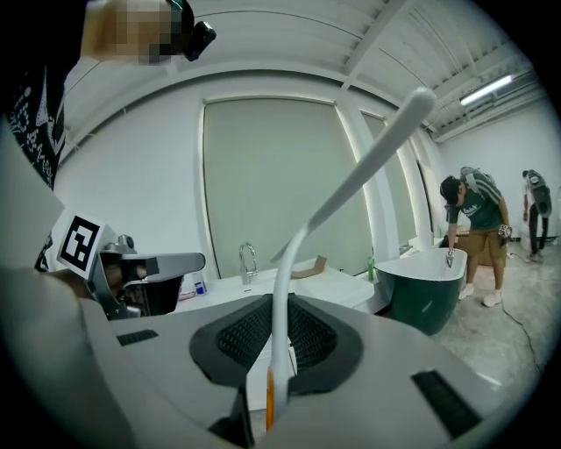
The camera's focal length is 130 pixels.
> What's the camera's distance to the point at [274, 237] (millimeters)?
1078 mm
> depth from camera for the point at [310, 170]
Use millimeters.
1179 mm
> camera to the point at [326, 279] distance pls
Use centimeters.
66.2 cm
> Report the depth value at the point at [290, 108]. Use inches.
46.4 in
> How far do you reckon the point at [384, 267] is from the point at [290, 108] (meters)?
1.797 m
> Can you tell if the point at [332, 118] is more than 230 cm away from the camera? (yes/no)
no
